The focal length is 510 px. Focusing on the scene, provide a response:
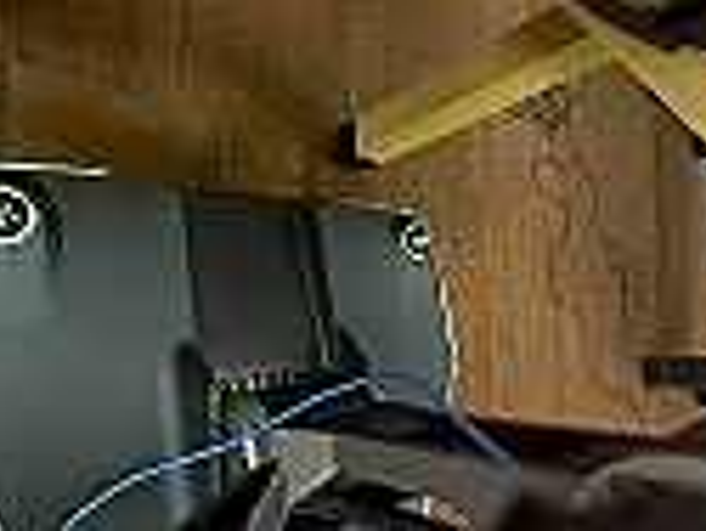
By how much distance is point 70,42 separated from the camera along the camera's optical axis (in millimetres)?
797

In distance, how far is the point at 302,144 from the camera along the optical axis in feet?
3.450

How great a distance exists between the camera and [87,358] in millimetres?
491

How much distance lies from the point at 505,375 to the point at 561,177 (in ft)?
2.539

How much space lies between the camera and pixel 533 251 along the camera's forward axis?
1581 millimetres

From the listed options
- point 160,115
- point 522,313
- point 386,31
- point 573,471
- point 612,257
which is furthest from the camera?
point 612,257

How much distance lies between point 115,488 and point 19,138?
53.5 centimetres

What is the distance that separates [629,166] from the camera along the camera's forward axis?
7.092 ft

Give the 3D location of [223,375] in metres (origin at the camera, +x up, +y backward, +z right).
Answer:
(-0.125, -0.581, -0.146)

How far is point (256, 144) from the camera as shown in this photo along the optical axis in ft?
3.226

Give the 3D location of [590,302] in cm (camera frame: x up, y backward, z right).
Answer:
(-12.7, -176.2, 82.2)

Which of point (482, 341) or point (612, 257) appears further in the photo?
point (612, 257)

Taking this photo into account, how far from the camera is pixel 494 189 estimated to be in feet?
4.886

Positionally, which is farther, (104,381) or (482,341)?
(482,341)

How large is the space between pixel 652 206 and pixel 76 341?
2399 mm

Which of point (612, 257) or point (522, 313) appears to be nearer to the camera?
point (522, 313)

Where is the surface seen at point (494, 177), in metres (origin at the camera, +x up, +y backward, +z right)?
(0.258, -1.497, 0.415)

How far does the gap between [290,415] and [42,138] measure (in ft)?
1.881

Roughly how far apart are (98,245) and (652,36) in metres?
0.585

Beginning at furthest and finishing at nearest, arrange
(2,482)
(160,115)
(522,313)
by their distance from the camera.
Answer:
(522,313) > (160,115) > (2,482)

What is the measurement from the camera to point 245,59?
99.4cm

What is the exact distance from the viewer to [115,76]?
2.735 feet

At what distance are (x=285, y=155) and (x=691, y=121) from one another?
2.236 ft
